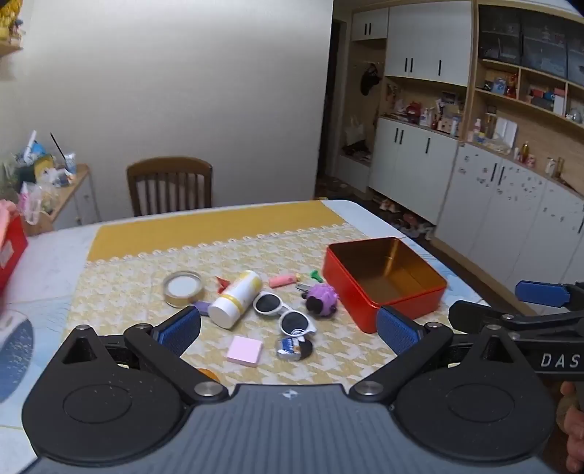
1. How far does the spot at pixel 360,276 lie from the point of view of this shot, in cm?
55.8 cm
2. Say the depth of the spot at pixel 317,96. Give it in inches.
54.6 in
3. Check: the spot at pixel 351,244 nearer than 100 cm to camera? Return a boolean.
True
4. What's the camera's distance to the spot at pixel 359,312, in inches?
16.6 in
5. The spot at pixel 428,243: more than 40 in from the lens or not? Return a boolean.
True
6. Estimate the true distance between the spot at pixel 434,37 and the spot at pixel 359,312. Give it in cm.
252.9 cm
